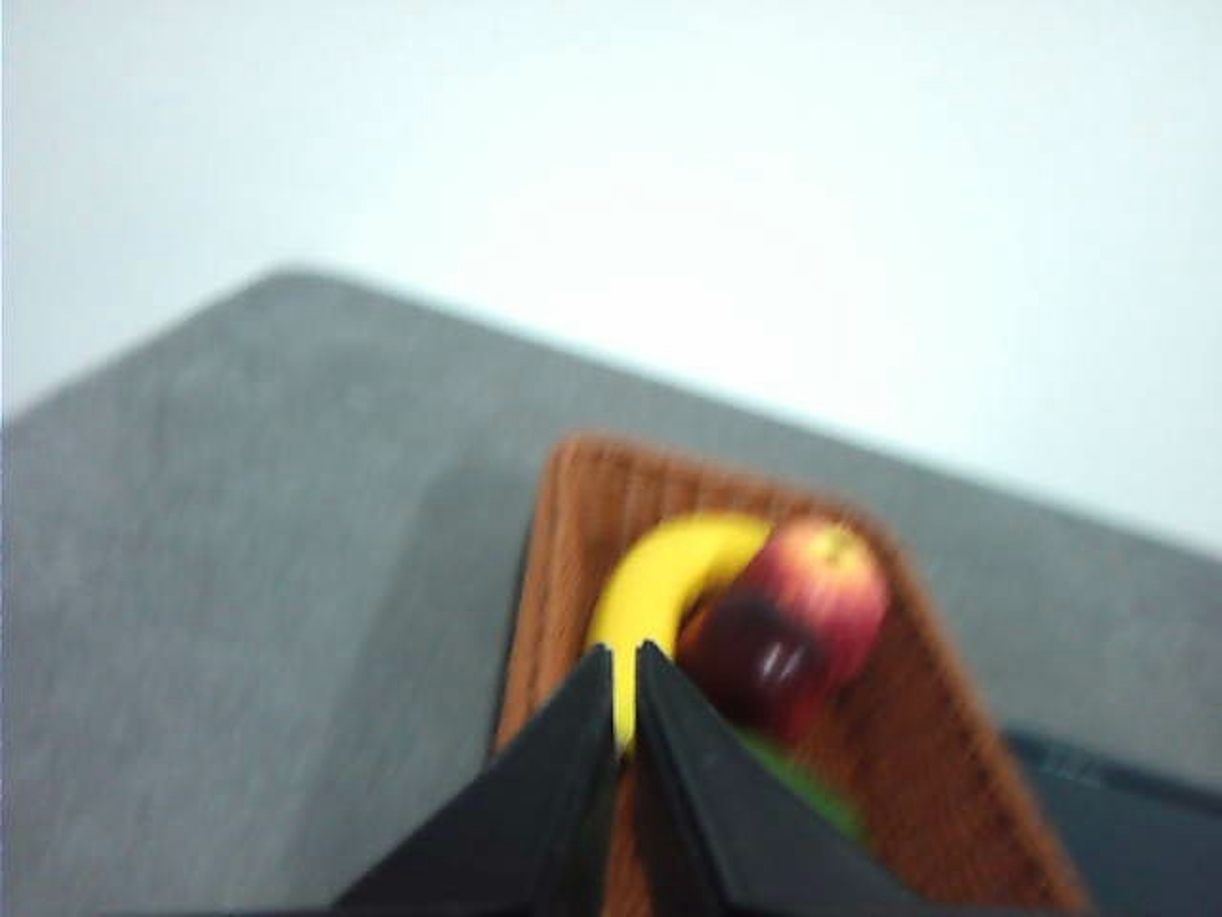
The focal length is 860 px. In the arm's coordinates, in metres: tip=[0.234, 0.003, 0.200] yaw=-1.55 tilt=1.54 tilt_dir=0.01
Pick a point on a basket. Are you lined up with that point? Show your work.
Basket: at (556, 575)
Where the gripper would land if it went straight down: below the picture
Error right in the picture: about 0.001 m
Error up in the picture: about 0.199 m
Picture right, in the arm's axes = (cos(yaw), sin(yaw)) = (cos(-1.55), sin(-1.55)) = (0.021, -1.000)
Picture up, in the arm's axes = (-sin(yaw), cos(yaw)) = (1.000, 0.021)
Move = error right * picture right + error up * picture up = 0.001 * (0.021, -1.000) + 0.199 * (1.000, 0.021) = (0.199, 0.003) m
Target = tip + move = (0.234, 0.003) + (0.199, 0.003) = (0.433, 0.006) m
Distance to move = sqrt(0.199^2 + 0.003^2) = 0.199 m
Lined up (within 0.02 m)? 0.199 >= 0.02, so no
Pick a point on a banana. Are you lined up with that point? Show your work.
Banana: at (659, 583)
Where the gripper would land if it went straight down: below the picture
Error right in the picture: about 0.049 m
Error up in the picture: about 0.232 m
Picture right, in the arm's axes = (cos(yaw), sin(yaw)) = (cos(-1.55), sin(-1.55)) = (0.021, -1.000)
Picture up, in the arm's axes = (-sin(yaw), cos(yaw)) = (1.000, 0.021)
Move = error right * picture right + error up * picture up = 0.049 * (0.021, -1.000) + 0.232 * (1.000, 0.021) = (0.233, -0.044) m
Target = tip + move = (0.234, 0.003) + (0.233, -0.044) = (0.467, -0.041) m
Distance to move = sqrt(0.233^2 + (-0.044)^2) = 0.237 m
Lined up (within 0.02 m)? 0.237 >= 0.02, so no
